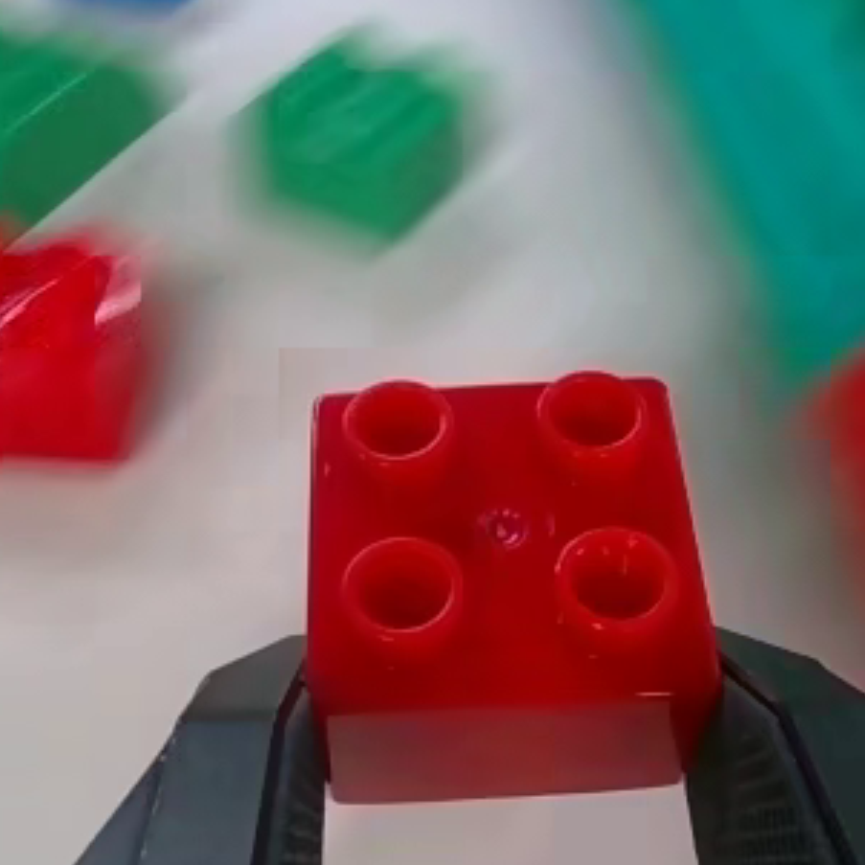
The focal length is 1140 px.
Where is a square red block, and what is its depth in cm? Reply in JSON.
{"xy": [512, 590], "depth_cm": 8.9}
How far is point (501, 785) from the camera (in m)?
0.10
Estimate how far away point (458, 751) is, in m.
0.09
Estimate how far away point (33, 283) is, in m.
0.17
